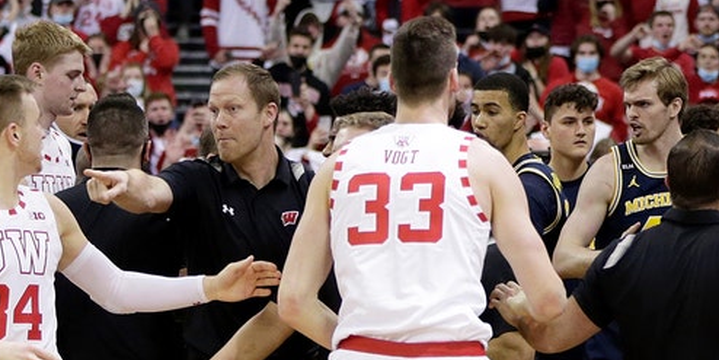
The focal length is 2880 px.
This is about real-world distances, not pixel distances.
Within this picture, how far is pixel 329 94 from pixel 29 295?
25.4 m

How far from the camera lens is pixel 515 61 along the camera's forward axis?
35.9 meters

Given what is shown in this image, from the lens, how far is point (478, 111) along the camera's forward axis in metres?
16.8

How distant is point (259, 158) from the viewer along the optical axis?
1420 cm

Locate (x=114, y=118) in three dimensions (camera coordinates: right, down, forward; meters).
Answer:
(-1.25, -0.31, 14.65)

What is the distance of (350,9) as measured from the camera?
126 feet

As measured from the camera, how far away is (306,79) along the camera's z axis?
36.7 metres

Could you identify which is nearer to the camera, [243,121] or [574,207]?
[243,121]

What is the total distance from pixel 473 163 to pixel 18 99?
2.26m

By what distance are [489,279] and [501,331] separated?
26cm

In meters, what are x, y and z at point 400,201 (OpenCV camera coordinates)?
(0.15, 0.08, 10.77)

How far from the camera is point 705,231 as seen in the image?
12517 millimetres

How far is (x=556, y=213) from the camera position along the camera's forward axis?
16.0 metres

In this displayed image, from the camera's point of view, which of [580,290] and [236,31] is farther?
[236,31]

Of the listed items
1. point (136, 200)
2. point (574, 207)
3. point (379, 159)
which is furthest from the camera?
point (574, 207)

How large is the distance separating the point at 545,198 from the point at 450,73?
450cm

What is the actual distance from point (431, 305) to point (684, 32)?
27829 mm

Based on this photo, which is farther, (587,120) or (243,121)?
(587,120)

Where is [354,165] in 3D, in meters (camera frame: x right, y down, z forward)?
(-0.02, -0.06, 11.01)

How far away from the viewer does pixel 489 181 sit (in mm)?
10848

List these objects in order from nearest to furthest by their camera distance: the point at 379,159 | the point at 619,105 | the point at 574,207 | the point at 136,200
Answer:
the point at 379,159 → the point at 136,200 → the point at 574,207 → the point at 619,105

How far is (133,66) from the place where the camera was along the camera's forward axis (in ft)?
120

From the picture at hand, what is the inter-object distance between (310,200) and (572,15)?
2811 centimetres
